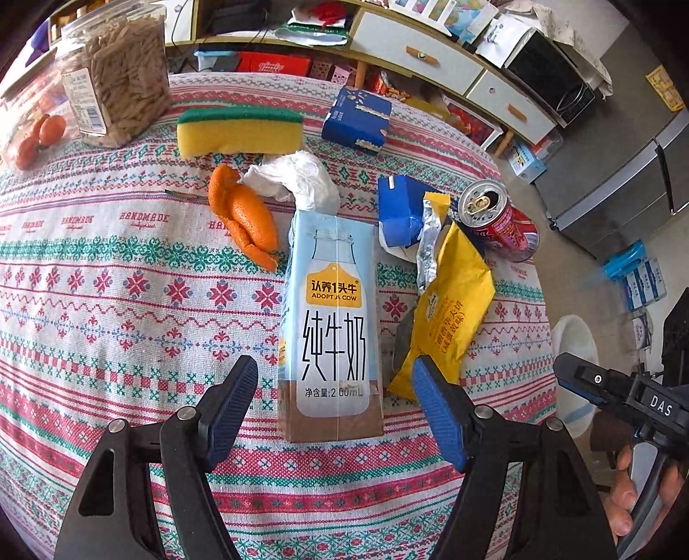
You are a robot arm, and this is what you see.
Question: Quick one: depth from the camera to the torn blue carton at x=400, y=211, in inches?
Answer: Around 7.2 inches

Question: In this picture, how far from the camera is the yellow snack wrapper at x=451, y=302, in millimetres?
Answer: Around 177 millimetres

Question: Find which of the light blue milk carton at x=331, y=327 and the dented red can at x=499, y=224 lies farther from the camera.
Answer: The dented red can

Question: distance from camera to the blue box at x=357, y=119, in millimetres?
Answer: Around 212 millimetres

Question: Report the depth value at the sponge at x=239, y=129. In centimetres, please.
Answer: Around 14.3 centimetres

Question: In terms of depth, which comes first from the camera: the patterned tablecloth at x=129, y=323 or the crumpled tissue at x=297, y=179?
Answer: The patterned tablecloth

